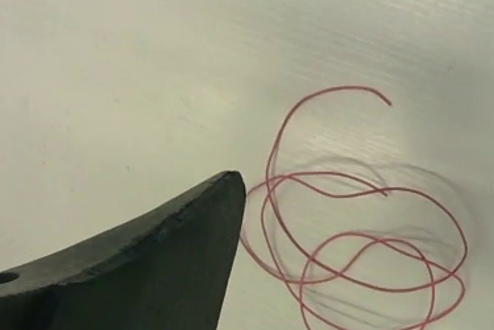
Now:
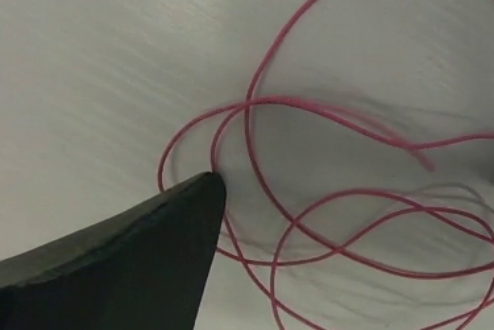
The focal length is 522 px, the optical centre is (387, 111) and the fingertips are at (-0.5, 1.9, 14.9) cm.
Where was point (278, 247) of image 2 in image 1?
[303, 273]
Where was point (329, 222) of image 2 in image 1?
[331, 256]
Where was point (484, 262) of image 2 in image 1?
[433, 277]
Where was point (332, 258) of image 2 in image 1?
[336, 279]
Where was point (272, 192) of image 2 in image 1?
[294, 239]
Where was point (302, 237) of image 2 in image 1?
[317, 268]
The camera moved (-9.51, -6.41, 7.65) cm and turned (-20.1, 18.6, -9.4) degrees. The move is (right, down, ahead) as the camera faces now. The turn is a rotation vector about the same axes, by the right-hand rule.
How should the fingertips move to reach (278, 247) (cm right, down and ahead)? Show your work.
Same point in image 1: (303, 273)
Lens distortion: small
Without the rotation = (303, 273) rotated by (20.1, -18.6, 9.4) degrees = (107, 60)
Disparity in y = 60 − 247 = -187 px
Pixels from centre = 60 − 111 = -51 px
Depth = (focal length × move down − pixels from centre × move ahead) ÷ disparity = (522 × (-6.41) − (-51) × 7.65) ÷ (-187) = (-3346.02 − (-390.15)) ÷ (-187) = -2955.87 ÷ (-187) = 15.8 cm
Right of the camera = (x − centre x) × depth ÷ focal length = (278 − 387) × 15.8 ÷ 522 = -3.3 cm
Down from the camera = (y − centre y) × depth ÷ focal length = (247 − 111) × 15.8 ÷ 522 = 4.1 cm
Offset = (right, down, depth) − fingertips = (-3.3, 4.1, 15.8) − (-0.5, 1.9, 14.9) = (-2.8, 2.2, 0.9) cm
Between the fingers? no
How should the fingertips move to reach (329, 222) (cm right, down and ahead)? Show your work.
Same point in image 1: (331, 256)
Lens distortion: small
Without the rotation = (331, 256) rotated by (20.1, -18.6, 9.4) degrees = (141, 47)
Disparity in x = 141 − 329 = -188 px
Pixels from centre = 141 − 387 = -246 px
Depth = (focal length × move right − pixels from centre × move ahead) ÷ disparity = (522 × (-9.51) − (-246) × 7.65) ÷ (-188) = (-4964.22 − (-1881.9)) ÷ (-188) = -3082.32 ÷ (-188) = 16.4 cm
Right of the camera = (x − centre x) × depth ÷ focal length = (329 − 387) × 16.4 ÷ 522 = -1.8 cm
Down from the camera = (y − centre y) × depth ÷ focal length = (222 − 111) × 16.4 ÷ 522 = 3.5 cm
Offset = (right, down, depth) − fingertips = (-1.8, 3.5, 16.4) − (-0.5, 1.9, 14.9) = (-1.3, 1.6, 1.5) cm
Between the fingers? no
